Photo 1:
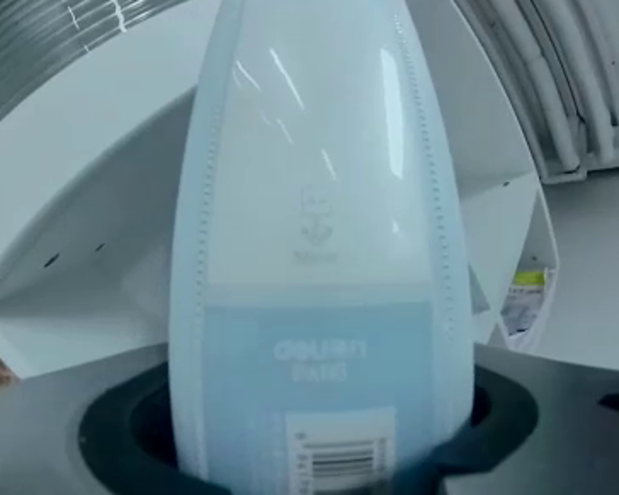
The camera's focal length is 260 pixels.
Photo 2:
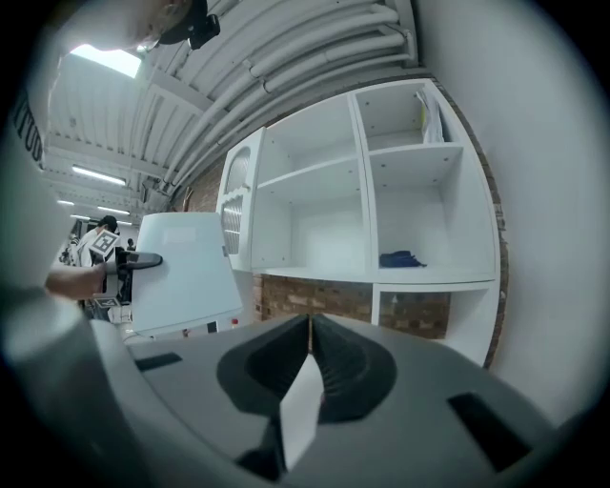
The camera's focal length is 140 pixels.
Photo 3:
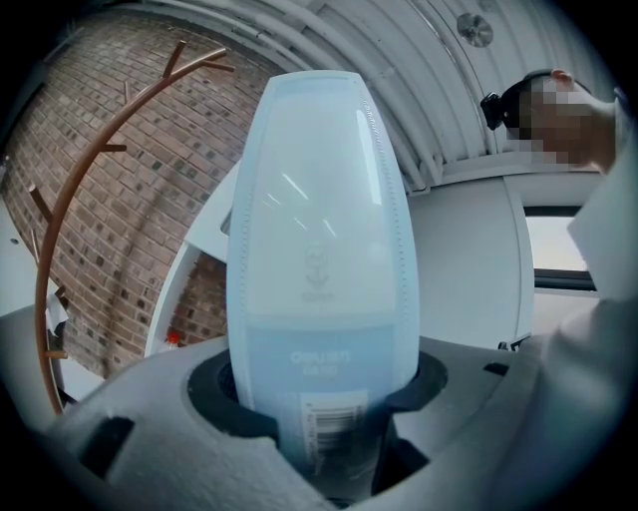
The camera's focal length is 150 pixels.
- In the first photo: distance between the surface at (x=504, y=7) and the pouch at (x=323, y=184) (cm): 106.5
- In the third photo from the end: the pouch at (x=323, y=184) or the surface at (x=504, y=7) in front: pouch at (x=323, y=184)
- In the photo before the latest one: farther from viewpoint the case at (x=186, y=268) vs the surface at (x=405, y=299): surface at (x=405, y=299)
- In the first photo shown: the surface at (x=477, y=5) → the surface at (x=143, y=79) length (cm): 112.6
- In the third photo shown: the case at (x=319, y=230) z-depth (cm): 6.8
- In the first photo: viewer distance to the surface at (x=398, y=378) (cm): 6.6
